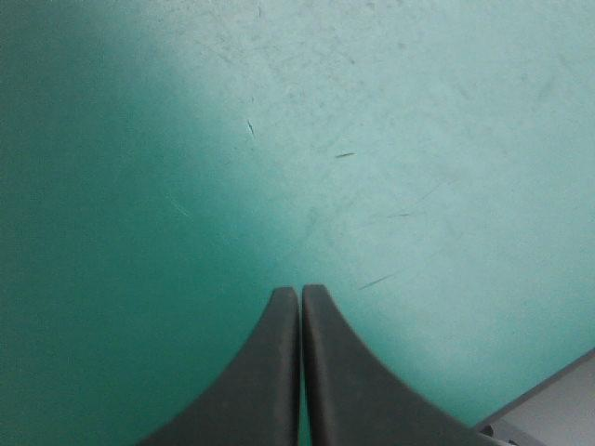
Which is the more faraway one, the spot at pixel (44,37) or the bare teal-green cover at (373,139)? Answer in JSON. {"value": "spot at pixel (44,37)"}
